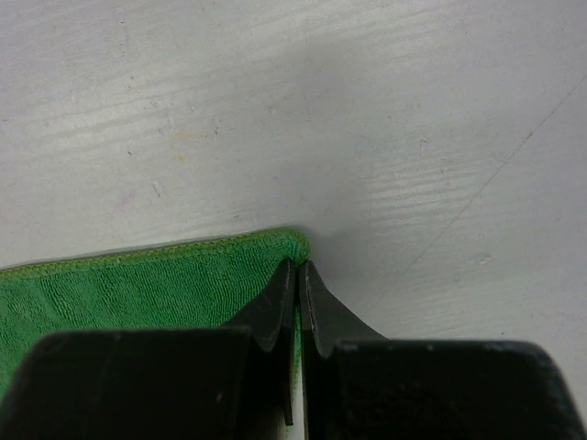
Question: please estimate depth for the spot at (234,63)
Answer in centimeters.
Answer: 12.4

Question: distance from camera to the spot at (63,119)? Answer in centimeters.
Answer: 13.4

Question: Give me the range from the camera to the spot at (568,239). Answer in centimeters.
Answer: 14.1

Question: In three-dimensional space, how far apart are the spot at (71,313) and the spot at (63,119)? Answer in centimeters.
Answer: 8.9

Question: What's the camera's distance to the spot at (386,84)? Answer in centimeters.
Answer: 12.4

